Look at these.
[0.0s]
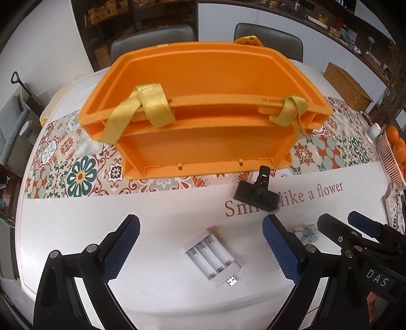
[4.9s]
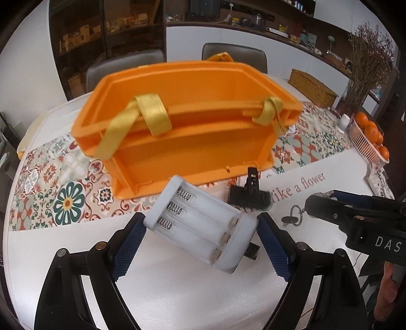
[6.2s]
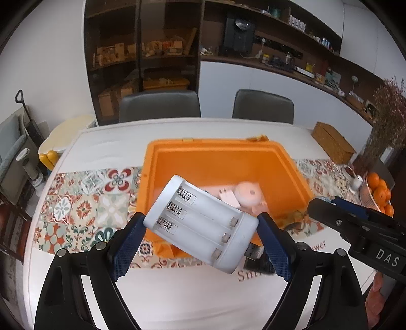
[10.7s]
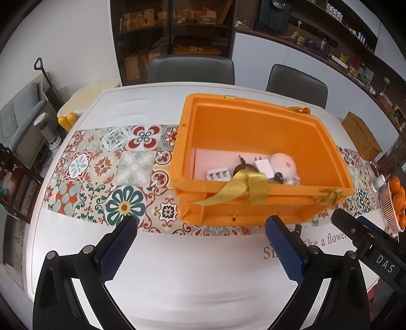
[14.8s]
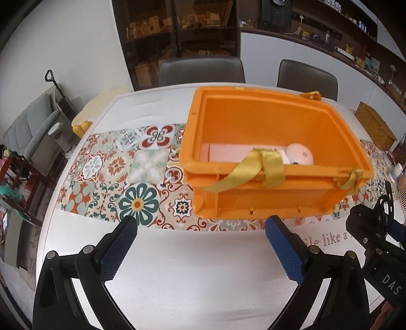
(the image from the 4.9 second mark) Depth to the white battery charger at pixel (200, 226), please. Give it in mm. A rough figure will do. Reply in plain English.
The distance from the camera to the white battery charger at pixel (200, 226) is 113 mm.
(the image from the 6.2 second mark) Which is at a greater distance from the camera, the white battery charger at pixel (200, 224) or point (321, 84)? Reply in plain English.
Between the white battery charger at pixel (200, 224) and point (321, 84), the object deeper in the scene is point (321, 84).
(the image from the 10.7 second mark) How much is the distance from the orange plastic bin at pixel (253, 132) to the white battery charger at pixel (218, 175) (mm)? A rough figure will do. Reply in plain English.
The direct distance between the orange plastic bin at pixel (253, 132) and the white battery charger at pixel (218, 175) works out to 118 mm.
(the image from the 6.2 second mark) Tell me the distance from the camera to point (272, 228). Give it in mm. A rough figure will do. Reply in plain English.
The distance from the camera to point (272, 228) is 93 mm.
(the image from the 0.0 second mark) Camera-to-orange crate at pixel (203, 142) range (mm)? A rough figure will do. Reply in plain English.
The distance from the camera to the orange crate at pixel (203, 142) is 191 mm.
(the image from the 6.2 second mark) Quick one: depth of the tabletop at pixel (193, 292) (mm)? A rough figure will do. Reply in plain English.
From the lens, the tabletop at pixel (193, 292) is about 233 mm away.
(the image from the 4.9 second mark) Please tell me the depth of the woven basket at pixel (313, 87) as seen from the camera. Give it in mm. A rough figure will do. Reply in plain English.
The z-distance from the camera to the woven basket at pixel (313, 87) is 508 mm.
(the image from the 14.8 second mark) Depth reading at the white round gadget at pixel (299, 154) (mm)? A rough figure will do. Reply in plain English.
From the lens, the white round gadget at pixel (299, 154) is about 278 mm away.
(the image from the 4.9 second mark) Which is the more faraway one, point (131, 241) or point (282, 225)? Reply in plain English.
Seen from the camera, of point (131, 241) and point (282, 225) the further one is point (282, 225).
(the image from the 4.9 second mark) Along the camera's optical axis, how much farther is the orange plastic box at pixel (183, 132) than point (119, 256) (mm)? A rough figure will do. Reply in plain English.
Behind point (119, 256), at a greater camera distance, sits the orange plastic box at pixel (183, 132), by 88 mm.
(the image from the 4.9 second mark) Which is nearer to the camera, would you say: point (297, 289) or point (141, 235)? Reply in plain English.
Of point (141, 235) and point (297, 289), the one nearer the lens is point (297, 289).
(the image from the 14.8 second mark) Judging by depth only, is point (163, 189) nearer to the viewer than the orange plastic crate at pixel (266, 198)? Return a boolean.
false
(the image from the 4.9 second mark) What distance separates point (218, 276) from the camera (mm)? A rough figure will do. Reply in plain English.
The z-distance from the camera to point (218, 276) is 175 mm.
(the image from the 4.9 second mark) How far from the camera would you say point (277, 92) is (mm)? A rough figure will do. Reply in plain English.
Point (277, 92) lies at roughly 205 mm from the camera.
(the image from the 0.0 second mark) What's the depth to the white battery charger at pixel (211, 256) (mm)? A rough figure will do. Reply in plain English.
The distance between the lens and the white battery charger at pixel (211, 256) is 190 mm.
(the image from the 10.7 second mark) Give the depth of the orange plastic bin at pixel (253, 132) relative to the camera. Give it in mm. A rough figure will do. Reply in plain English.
The distance from the camera to the orange plastic bin at pixel (253, 132) is 306 mm.
